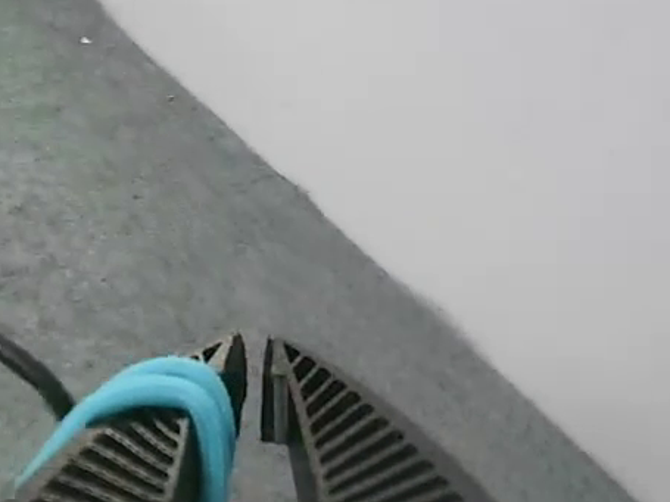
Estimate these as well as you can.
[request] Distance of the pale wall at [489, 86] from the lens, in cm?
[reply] 43.0 centimetres
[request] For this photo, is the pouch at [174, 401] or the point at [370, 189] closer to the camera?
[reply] the pouch at [174, 401]
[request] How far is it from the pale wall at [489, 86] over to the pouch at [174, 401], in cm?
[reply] 37.3 centimetres
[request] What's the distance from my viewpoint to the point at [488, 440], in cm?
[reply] 45.5 centimetres
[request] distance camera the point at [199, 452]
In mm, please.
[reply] 103 millimetres
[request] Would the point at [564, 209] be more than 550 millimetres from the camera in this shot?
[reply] nope
